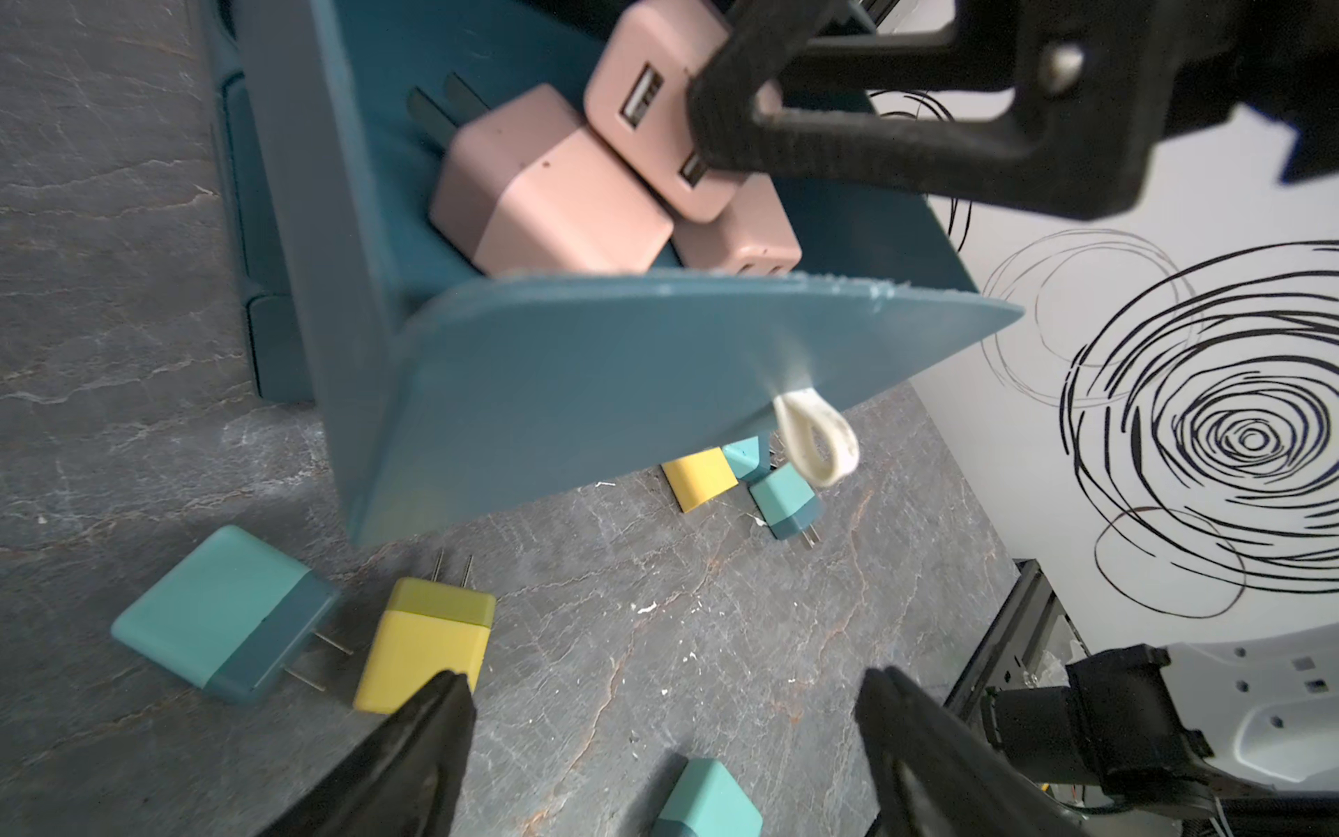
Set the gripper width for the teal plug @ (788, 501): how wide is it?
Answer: roughly 4.3 centimetres
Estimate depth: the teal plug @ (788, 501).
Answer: Close to 35.0 centimetres.
